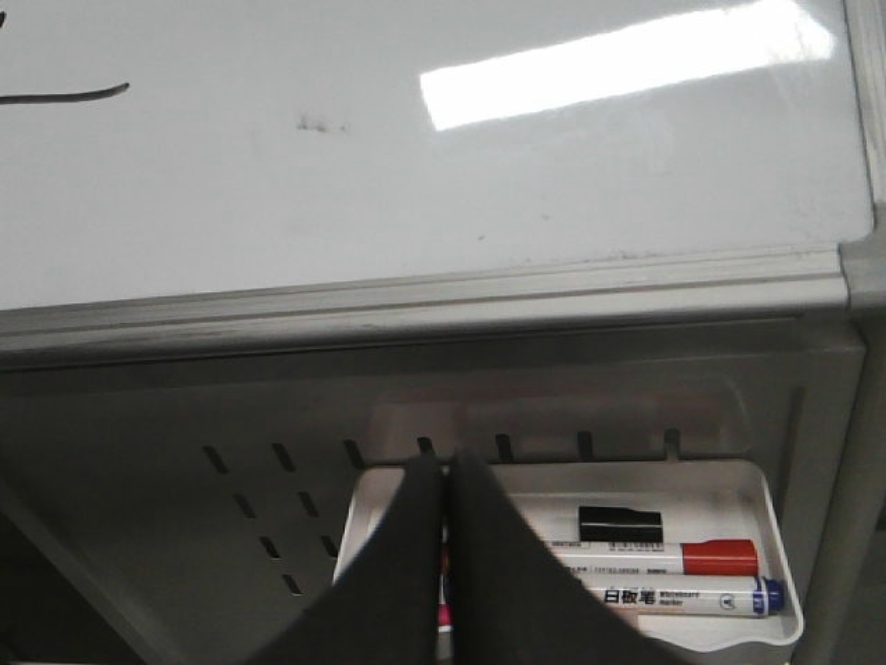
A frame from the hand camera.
<question>The black cap — real length in centimeters? Number only.</question>
<answer>4</answer>
<question>Please tell me the depth of the black cap as seen from the camera. Answer in centimeters. Number only.</question>
<answer>32</answer>
<question>The red-capped marker at [692, 556] is how far from the camera in centimeters? Number only.</question>
<answer>30</answer>
<question>Given the white tray and the blue-capped marker at [692, 599], return the one farther from the camera.</question>
<answer>white tray</answer>
